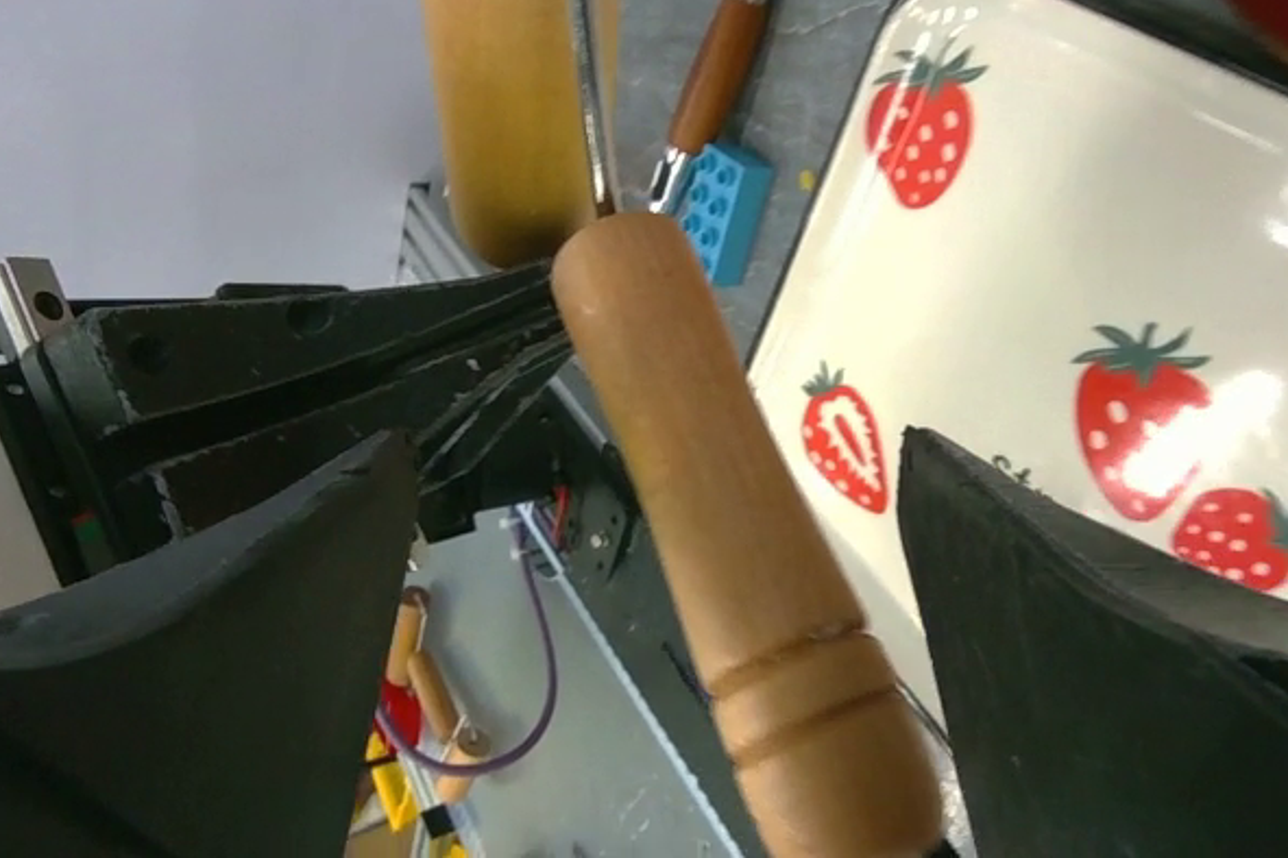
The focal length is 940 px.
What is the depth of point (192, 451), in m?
0.171
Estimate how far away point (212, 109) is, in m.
0.696
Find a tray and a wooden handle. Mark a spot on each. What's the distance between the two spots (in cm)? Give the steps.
Tray: at (1230, 314), depth ≈ 28.1 cm
Wooden handle: at (813, 717), depth ≈ 13.2 cm
Offset across the image ≈ 16.1 cm
Depth offset = 28.1 - 13.2 = 14.9 cm
Total distance = √(offset across the image² + depth offset²) = √(16.1² + 14.9²) = 21.9 cm
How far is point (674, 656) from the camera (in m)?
0.546
